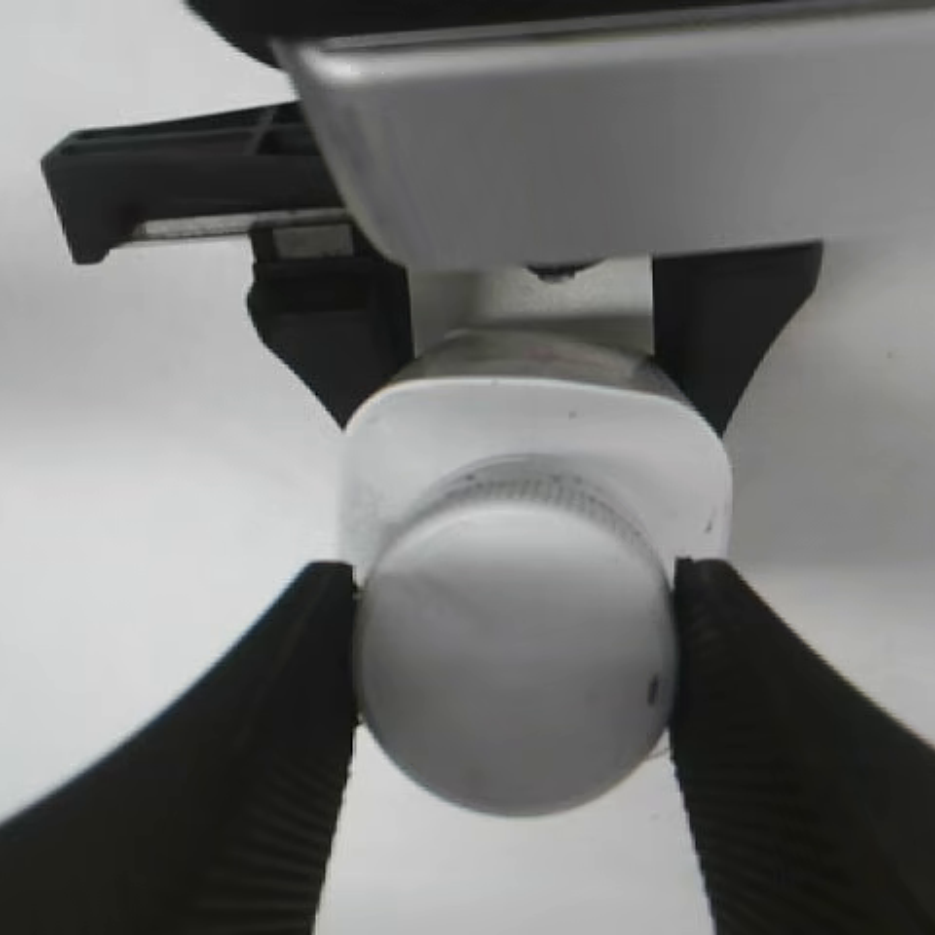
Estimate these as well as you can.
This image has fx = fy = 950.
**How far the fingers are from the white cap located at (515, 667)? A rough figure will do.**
About 1 cm

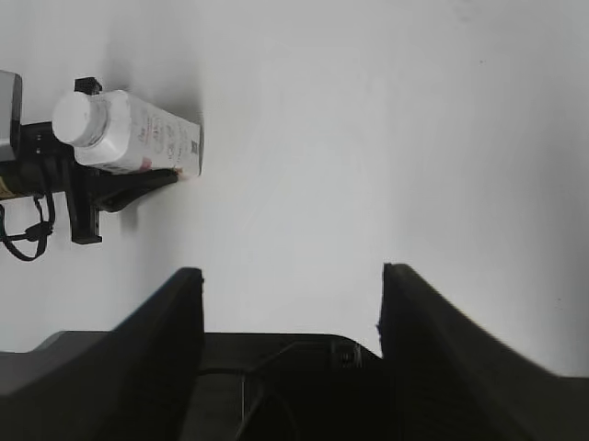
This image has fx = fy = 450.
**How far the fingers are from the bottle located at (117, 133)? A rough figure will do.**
About 27 cm

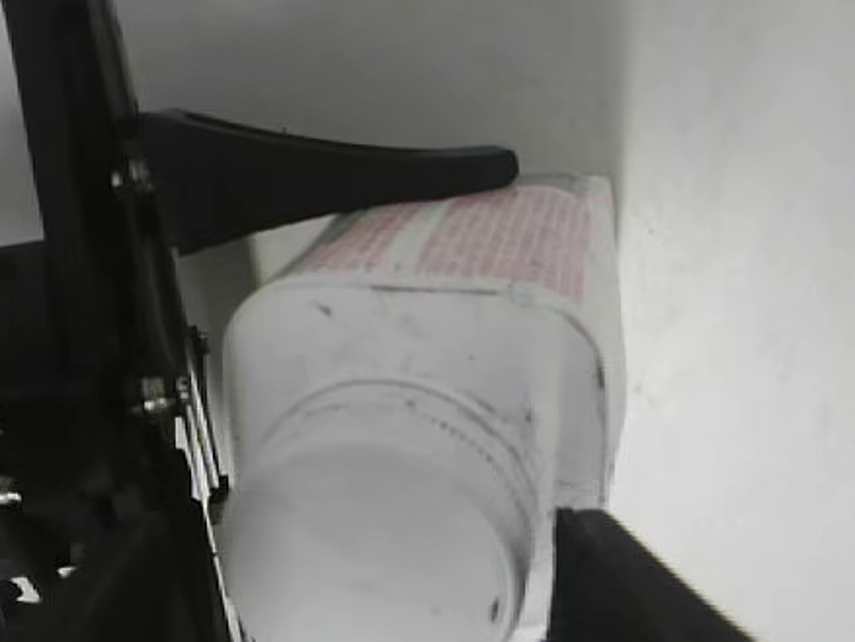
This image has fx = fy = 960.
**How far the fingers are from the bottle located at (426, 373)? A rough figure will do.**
About 3 cm

